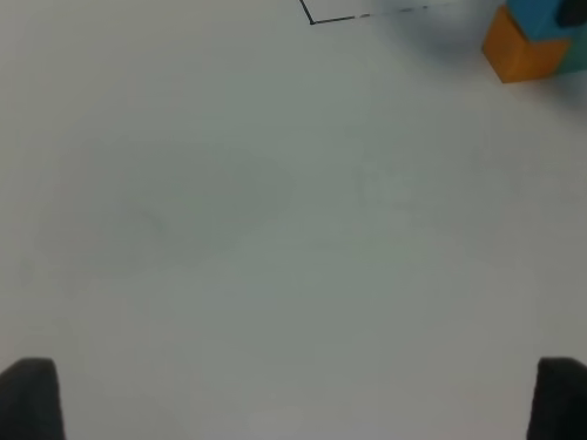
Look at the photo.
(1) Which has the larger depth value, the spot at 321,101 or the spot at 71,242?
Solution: the spot at 321,101
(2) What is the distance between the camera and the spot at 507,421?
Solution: roughly 4.2 in
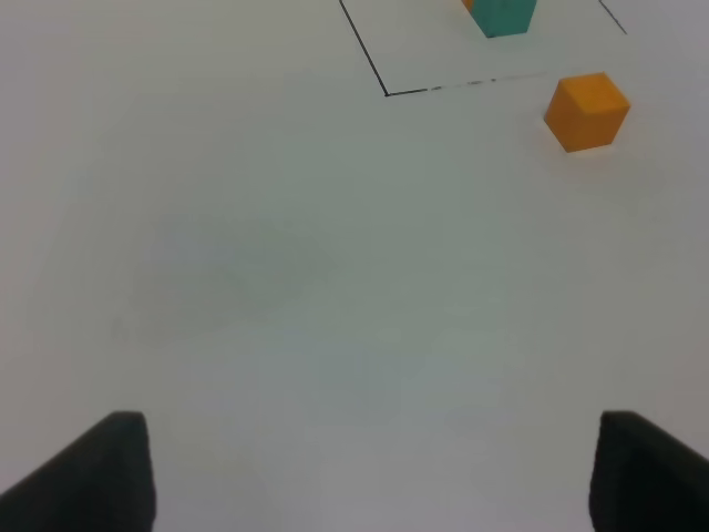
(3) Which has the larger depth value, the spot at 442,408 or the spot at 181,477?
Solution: the spot at 442,408
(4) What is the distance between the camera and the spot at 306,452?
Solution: roughly 13.1 in
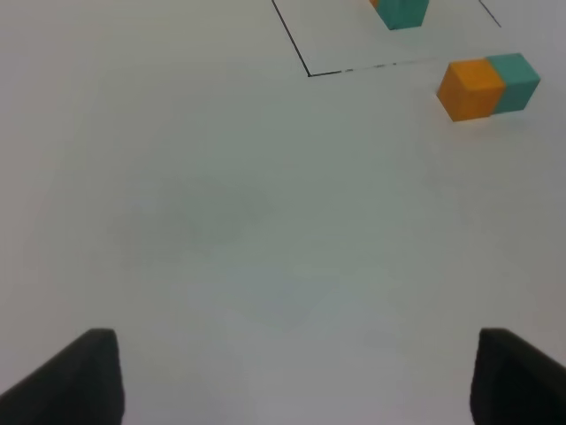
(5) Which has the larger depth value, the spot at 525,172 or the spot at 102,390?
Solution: the spot at 525,172
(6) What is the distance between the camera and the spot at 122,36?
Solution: roughly 21.5 in
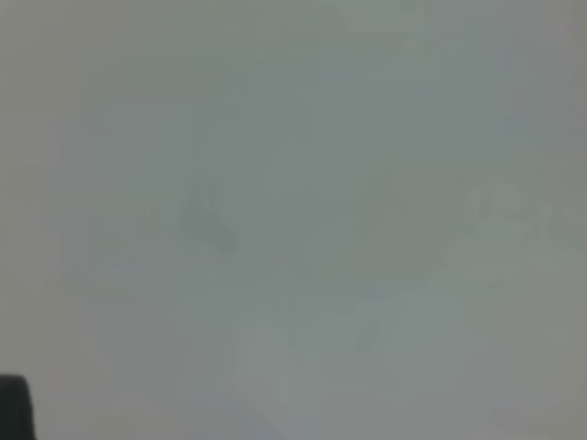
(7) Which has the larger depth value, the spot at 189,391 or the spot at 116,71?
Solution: the spot at 116,71
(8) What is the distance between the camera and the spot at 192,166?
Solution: roughly 17.2 in
